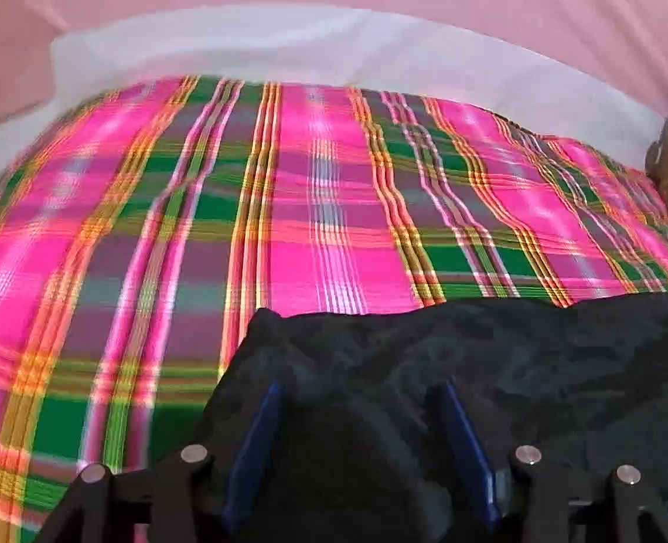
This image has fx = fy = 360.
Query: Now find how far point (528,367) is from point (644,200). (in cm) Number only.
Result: 71.6
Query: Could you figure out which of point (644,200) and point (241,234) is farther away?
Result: point (644,200)
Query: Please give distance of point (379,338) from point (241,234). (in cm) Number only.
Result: 16.5
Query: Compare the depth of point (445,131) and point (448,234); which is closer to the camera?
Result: point (448,234)
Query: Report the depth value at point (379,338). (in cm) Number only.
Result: 14.6
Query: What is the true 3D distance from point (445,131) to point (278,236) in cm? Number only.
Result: 35.0
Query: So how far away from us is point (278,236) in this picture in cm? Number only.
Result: 27.6
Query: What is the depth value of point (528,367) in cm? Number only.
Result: 13.5
